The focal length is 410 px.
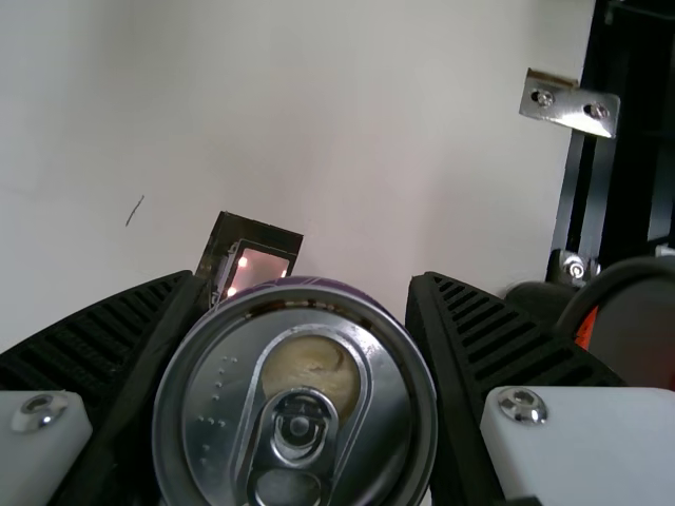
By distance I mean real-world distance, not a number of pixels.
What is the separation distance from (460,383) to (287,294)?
41 millimetres

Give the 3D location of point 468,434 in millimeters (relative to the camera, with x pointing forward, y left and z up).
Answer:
(71, -23, -33)

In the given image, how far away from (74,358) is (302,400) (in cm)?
4.8

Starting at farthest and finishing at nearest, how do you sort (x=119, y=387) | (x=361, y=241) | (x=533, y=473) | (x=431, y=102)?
(x=431, y=102)
(x=361, y=241)
(x=119, y=387)
(x=533, y=473)

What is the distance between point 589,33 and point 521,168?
12.5 centimetres

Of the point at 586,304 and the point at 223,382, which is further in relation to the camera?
the point at 586,304

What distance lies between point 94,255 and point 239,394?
0.761 feet

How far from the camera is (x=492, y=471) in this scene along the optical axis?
0.06 meters

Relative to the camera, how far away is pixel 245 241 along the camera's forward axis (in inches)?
10.72

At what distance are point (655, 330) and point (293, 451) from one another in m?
0.16

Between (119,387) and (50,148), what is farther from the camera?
(50,148)

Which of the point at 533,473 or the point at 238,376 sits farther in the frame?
the point at 238,376

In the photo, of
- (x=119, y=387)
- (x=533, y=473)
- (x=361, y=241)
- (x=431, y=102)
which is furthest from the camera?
(x=431, y=102)

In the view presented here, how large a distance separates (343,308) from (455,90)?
25.3 cm

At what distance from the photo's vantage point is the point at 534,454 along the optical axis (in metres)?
0.06

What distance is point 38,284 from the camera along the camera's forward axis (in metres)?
0.27

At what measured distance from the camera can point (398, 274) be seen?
0.27 metres

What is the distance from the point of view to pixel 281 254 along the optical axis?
0.27 meters

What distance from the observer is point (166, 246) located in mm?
271

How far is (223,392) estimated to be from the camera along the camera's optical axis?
0.09m

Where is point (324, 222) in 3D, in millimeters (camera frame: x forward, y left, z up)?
(276, 9, 16)

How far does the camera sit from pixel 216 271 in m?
0.27

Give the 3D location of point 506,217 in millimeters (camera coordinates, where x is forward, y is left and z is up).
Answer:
(279, -115, 20)
